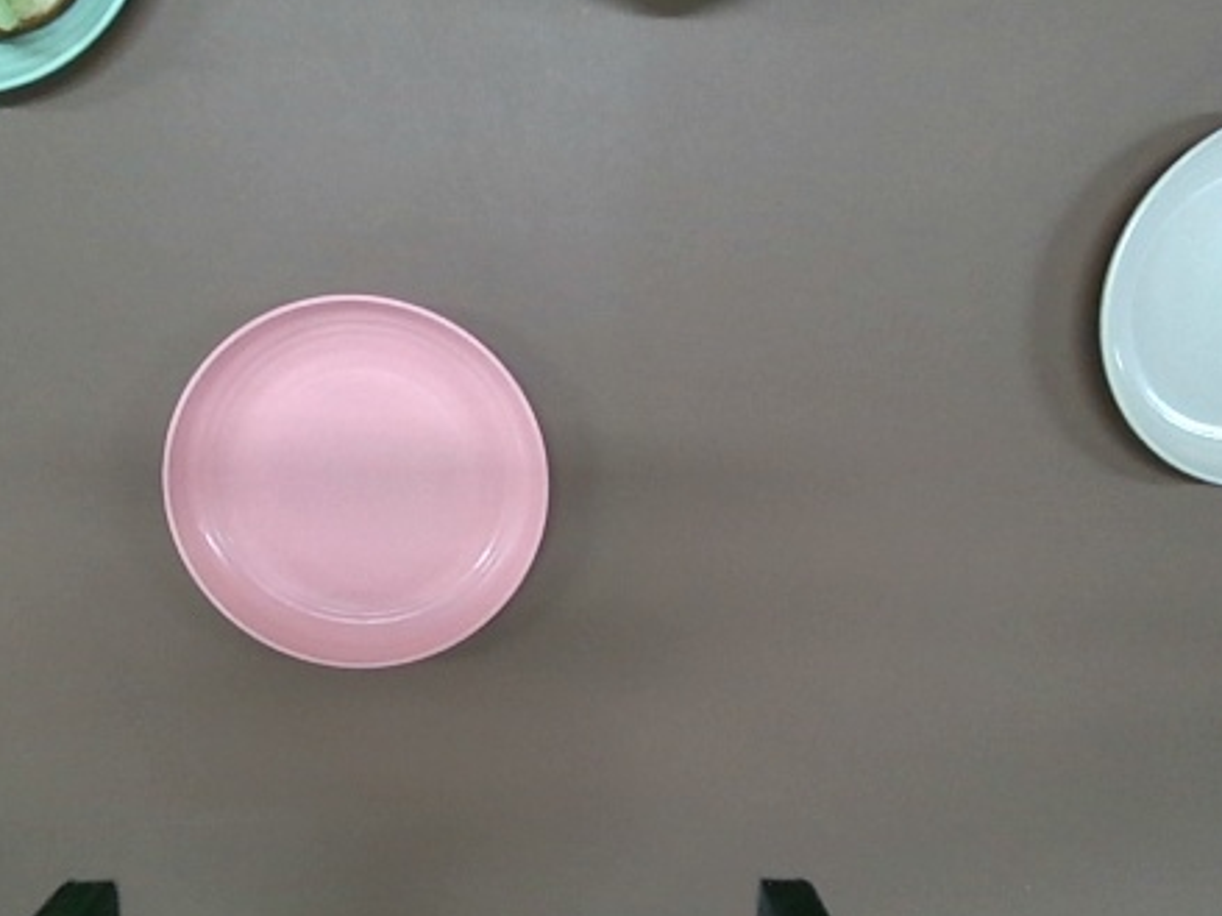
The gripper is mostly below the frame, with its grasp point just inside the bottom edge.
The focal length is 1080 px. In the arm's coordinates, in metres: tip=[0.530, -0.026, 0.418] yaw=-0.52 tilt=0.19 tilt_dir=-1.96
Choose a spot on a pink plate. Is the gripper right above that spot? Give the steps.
Pink plate: pixel (354, 477)
Going straight down, the gripper lands at: (468, 400)
Error right in the image ~ -0.062 m
Error up in the image ~ -0.041 m
Image right, in the arm's axes = (cos(yaw), sin(yaw)) = (cos(-0.52), sin(-0.52)) = (0.868, -0.497)
Image up, in the arm's axes = (-sin(yaw), cos(yaw)) = (0.497, 0.868)
Move = error right * image right + error up * image up = -0.062 * (0.868, -0.497) + (-0.041) * (0.497, 0.868) = (-0.074, -0.005) m
Goal = tip + move = (0.530, -0.026) + (-0.074, -0.005) = (0.456, -0.031) m
Distance to move = sqrt((-0.074)**2 + (-0.005)**2) = 0.074 m
Lined up (within 0.02 m)? 0.074 >= 0.02, so no
